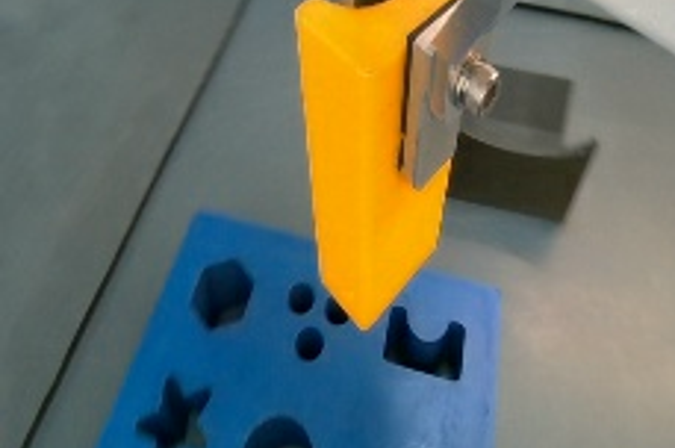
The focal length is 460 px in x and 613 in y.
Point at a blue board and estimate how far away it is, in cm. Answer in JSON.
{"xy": [257, 443], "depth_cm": 29.0}
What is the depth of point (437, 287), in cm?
32.0
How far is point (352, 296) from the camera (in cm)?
17.9
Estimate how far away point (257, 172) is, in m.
0.43
